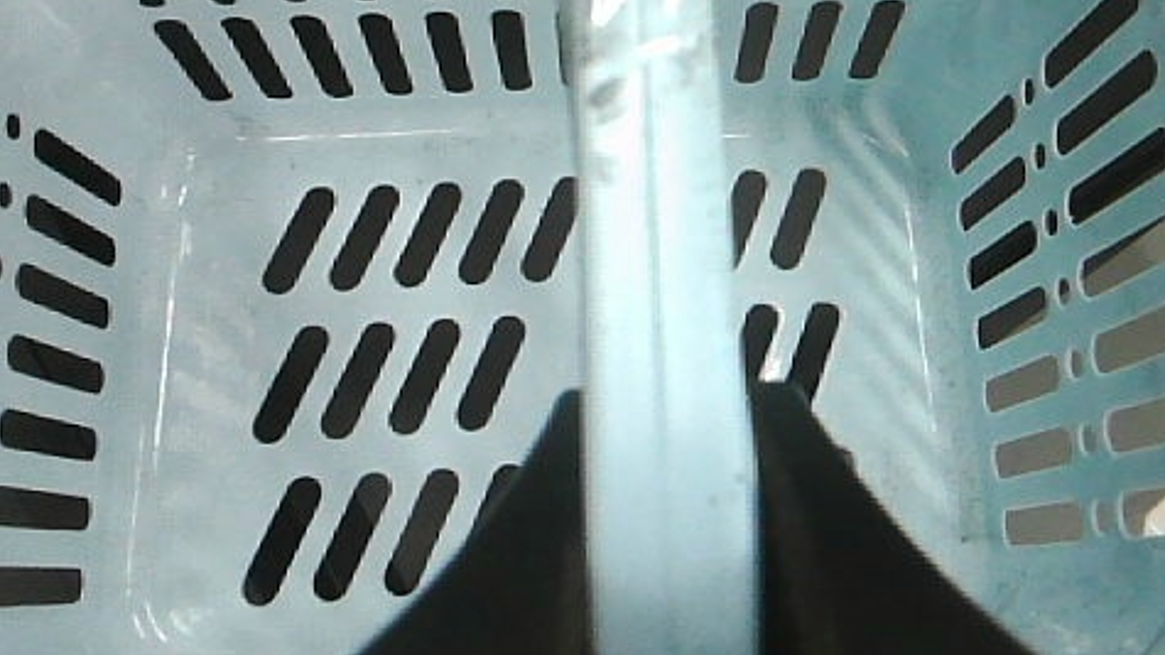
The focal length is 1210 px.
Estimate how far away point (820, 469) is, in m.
0.09
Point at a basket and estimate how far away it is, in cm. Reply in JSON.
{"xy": [251, 271], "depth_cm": 34.0}
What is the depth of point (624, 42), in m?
0.10
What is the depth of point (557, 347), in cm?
34.5
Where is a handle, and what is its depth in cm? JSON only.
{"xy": [670, 455], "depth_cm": 8.8}
